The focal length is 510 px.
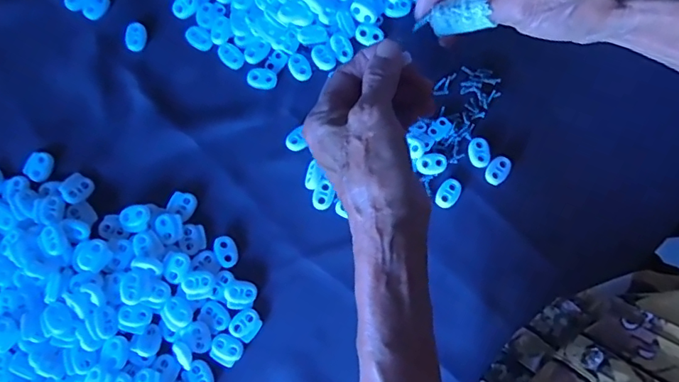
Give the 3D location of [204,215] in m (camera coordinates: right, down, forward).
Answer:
(-0.098, 0.018, 0.368)

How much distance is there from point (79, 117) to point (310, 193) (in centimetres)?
18.2

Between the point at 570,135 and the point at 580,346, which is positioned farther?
the point at 570,135

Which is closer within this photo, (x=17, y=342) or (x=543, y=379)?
(x=543, y=379)

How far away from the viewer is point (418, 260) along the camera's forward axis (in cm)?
28.5

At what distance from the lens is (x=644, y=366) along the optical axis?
0.271 meters

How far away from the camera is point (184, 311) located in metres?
0.346

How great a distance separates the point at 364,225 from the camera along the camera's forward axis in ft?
0.889

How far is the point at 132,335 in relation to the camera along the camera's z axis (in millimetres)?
344

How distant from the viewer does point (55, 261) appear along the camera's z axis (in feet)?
1.138

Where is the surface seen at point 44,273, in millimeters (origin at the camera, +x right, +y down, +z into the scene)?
(-199, 56, 342)

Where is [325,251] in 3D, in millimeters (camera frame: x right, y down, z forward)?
(-10, 43, 363)

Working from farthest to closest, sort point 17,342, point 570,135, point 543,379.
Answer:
1. point 570,135
2. point 17,342
3. point 543,379

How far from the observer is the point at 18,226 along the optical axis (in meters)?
0.352

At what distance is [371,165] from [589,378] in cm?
16.9

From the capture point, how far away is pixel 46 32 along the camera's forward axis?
39.2 centimetres

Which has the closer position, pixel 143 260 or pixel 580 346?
pixel 580 346

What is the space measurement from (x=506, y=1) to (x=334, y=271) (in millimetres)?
206

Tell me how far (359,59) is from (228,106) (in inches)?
4.81

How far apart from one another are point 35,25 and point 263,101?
7.33 inches

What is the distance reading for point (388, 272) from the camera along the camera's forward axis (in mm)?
268

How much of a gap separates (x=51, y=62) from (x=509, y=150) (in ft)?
1.162

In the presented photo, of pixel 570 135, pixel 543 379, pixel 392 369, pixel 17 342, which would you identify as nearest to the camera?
pixel 392 369
